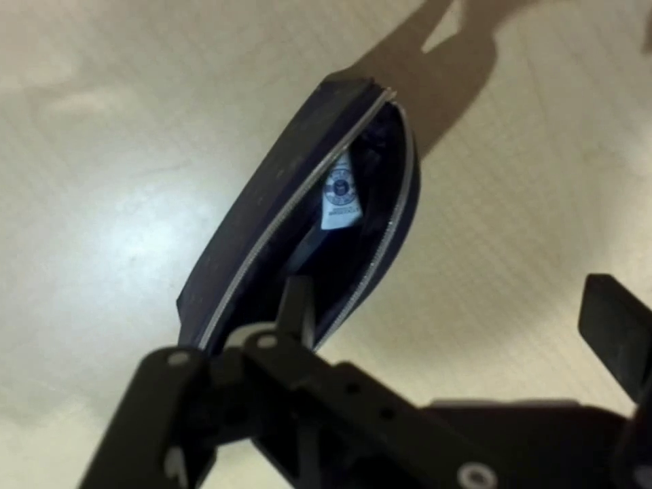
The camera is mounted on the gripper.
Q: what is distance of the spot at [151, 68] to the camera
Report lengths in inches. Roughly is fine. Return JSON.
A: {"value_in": 11}
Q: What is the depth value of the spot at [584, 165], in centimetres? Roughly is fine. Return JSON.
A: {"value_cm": 29}
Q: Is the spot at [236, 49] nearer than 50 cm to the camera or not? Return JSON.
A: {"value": true}
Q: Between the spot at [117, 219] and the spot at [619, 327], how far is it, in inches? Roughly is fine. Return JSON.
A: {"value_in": 11}
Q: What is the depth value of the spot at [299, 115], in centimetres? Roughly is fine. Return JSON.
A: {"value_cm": 28}
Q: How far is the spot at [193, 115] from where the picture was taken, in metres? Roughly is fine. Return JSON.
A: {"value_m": 0.29}
